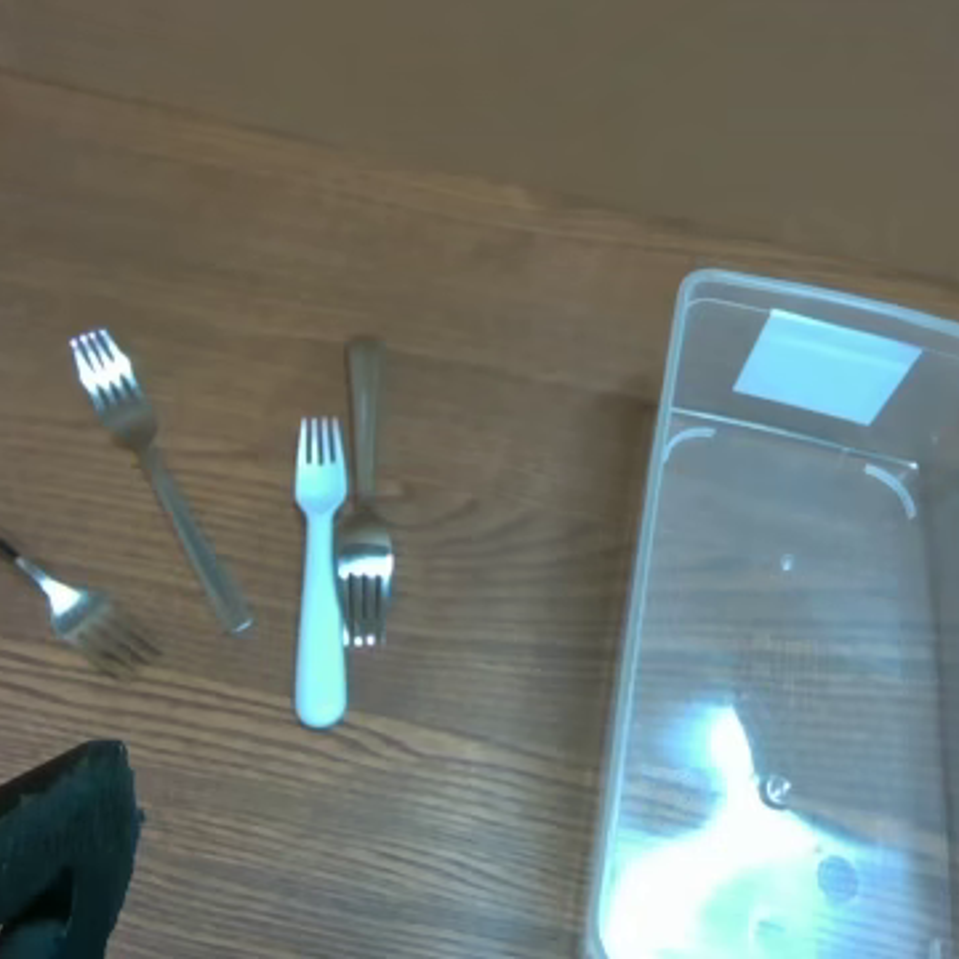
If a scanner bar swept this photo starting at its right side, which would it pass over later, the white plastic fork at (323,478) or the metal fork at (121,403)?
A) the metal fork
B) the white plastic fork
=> A
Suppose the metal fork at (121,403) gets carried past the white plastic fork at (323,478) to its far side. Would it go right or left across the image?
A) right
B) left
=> A
